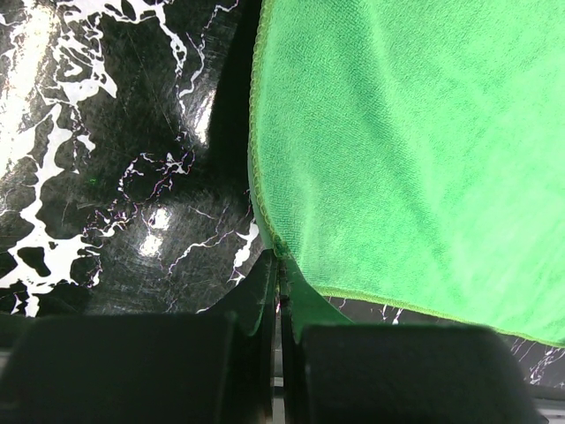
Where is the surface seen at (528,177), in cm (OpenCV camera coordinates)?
(19.7, -3.1, 27.4)

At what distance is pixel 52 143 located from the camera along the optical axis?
0.143m

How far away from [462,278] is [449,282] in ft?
0.048

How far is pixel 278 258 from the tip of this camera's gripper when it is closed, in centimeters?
0.2

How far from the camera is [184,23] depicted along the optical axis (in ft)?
0.470

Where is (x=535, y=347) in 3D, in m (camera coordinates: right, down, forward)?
(0.024, 0.012, 0.032)

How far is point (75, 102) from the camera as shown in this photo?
14.0 cm

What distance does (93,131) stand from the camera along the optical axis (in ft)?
0.482

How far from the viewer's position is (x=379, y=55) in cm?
18.0

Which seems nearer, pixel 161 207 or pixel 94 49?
pixel 94 49

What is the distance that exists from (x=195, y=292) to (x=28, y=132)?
114 millimetres

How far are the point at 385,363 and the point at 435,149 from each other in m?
0.212

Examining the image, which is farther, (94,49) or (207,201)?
(207,201)

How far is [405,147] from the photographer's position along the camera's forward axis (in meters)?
0.212

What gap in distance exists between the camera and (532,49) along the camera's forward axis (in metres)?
0.221

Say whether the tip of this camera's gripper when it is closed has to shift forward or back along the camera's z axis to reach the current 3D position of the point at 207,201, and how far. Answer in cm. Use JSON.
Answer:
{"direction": "forward", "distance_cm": 3.1}

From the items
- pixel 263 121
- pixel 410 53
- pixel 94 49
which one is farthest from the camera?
pixel 410 53

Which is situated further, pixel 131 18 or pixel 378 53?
pixel 378 53

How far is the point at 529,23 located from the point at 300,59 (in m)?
0.156

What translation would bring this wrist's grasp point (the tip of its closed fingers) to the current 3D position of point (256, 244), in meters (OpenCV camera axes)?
(-0.014, -0.002, 0.054)

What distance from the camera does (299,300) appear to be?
90 millimetres

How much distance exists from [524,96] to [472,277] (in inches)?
5.98

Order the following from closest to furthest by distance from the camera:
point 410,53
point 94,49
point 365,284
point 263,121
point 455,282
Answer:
point 94,49 < point 263,121 < point 410,53 < point 365,284 < point 455,282

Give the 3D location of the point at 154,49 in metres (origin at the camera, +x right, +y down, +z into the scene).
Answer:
(-0.054, -0.069, 0.143)

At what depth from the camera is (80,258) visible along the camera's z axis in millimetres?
167

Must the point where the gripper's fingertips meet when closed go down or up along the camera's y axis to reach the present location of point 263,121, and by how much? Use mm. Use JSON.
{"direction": "up", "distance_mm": 65}
